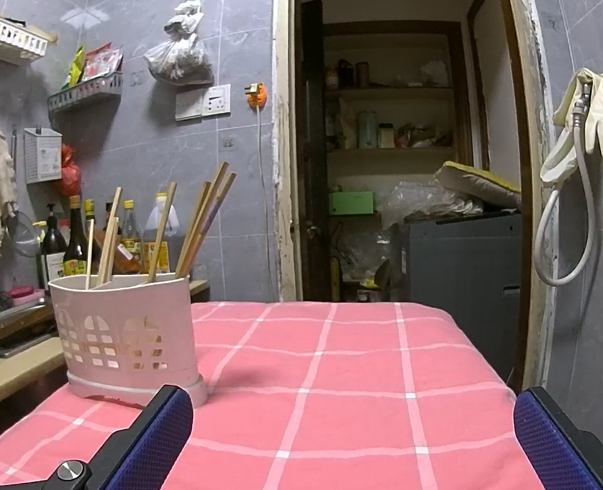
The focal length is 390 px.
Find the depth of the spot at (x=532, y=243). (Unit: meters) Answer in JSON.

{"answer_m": 1.0}

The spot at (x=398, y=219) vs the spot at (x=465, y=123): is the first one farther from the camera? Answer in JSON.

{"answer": false}

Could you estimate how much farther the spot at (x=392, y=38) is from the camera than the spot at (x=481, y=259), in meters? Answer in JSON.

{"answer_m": 0.8}

